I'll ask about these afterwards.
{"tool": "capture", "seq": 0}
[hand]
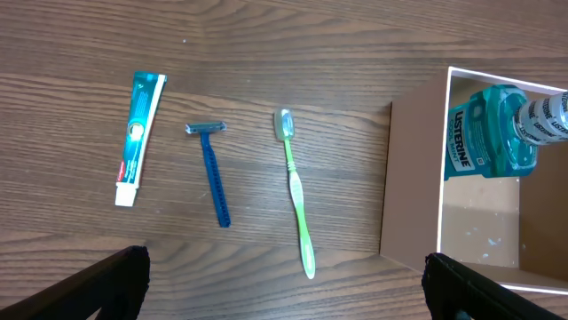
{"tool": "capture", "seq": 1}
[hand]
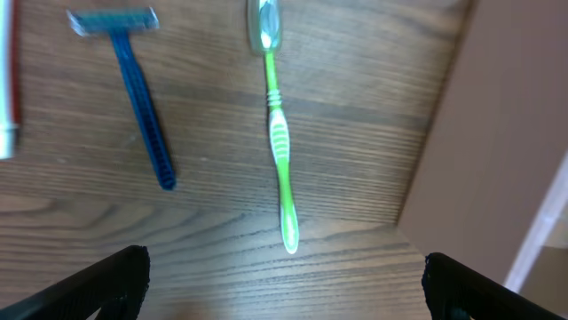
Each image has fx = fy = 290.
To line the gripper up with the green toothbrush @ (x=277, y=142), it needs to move 5 mm to the left.
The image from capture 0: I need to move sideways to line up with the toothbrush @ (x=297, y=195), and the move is 14 mm to the right.
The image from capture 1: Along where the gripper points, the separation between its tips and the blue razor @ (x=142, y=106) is 110 mm.
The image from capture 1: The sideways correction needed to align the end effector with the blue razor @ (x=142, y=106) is 91 mm to the left.
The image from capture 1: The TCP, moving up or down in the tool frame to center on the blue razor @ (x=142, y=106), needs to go 23 mm up.
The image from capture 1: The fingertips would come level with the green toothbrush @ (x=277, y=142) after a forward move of 114 mm.
